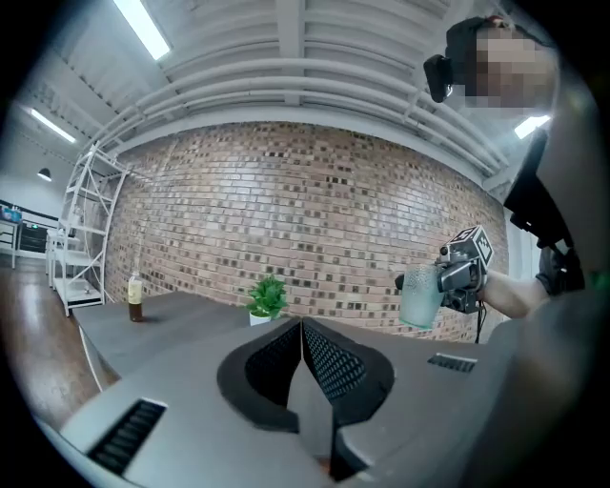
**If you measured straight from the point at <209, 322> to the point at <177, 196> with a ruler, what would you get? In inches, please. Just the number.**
43.7

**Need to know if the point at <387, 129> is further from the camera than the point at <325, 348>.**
yes

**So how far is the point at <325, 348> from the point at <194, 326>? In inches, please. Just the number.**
29.3

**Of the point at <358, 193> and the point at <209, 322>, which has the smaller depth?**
point at <209, 322>

